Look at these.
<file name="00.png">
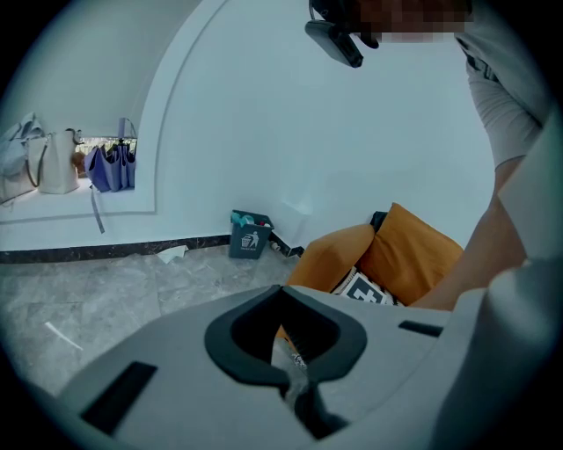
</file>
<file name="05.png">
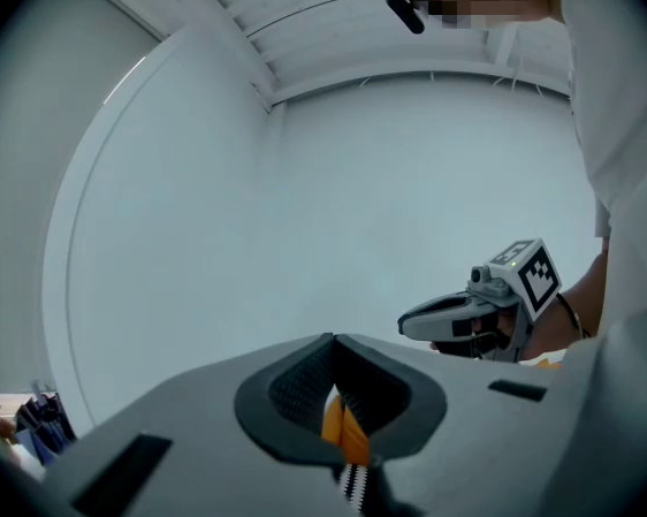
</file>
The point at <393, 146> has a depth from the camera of 929 millimetres.
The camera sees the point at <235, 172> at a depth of 1049 millimetres.
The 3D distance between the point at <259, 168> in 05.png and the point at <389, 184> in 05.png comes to 972 millimetres.
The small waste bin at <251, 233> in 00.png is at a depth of 787 millimetres.
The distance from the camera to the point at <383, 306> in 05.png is 834 millimetres.
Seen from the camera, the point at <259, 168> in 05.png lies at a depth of 1221 millimetres.
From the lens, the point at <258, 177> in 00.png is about 861 millimetres away.
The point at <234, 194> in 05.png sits 1056 millimetres from the camera.
